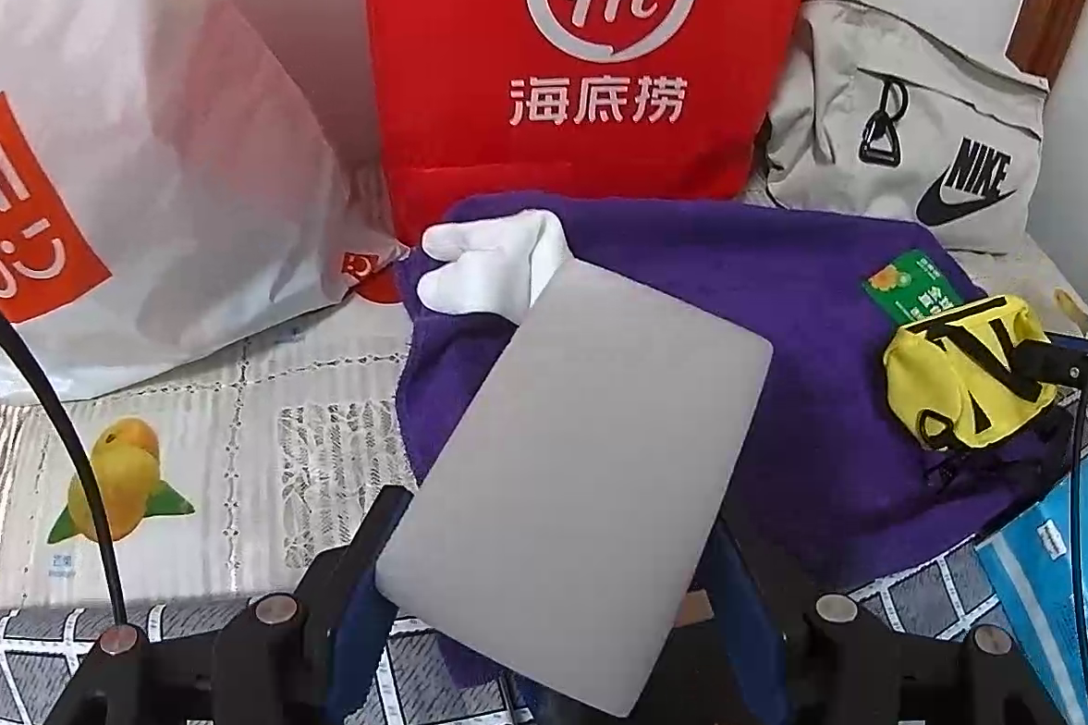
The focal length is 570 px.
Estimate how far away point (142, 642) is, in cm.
6.2
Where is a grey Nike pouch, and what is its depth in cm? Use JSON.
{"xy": [889, 121], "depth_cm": 31.7}
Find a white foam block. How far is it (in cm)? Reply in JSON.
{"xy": [551, 539], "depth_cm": 9.2}
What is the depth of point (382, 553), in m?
0.090
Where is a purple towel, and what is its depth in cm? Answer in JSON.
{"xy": [833, 480], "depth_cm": 24.0}
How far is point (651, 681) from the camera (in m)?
0.131
